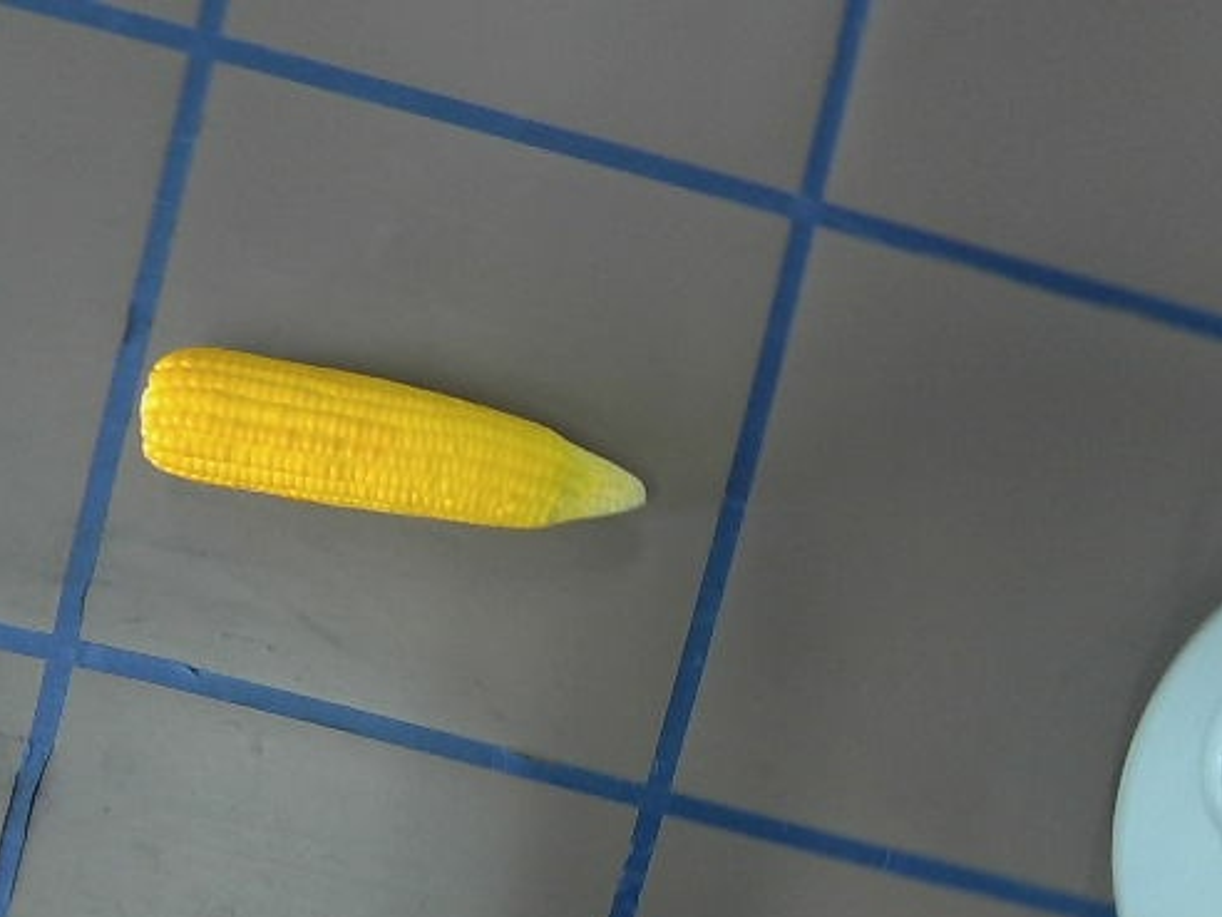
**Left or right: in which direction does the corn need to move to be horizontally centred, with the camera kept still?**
right

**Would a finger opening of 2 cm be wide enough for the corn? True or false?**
false

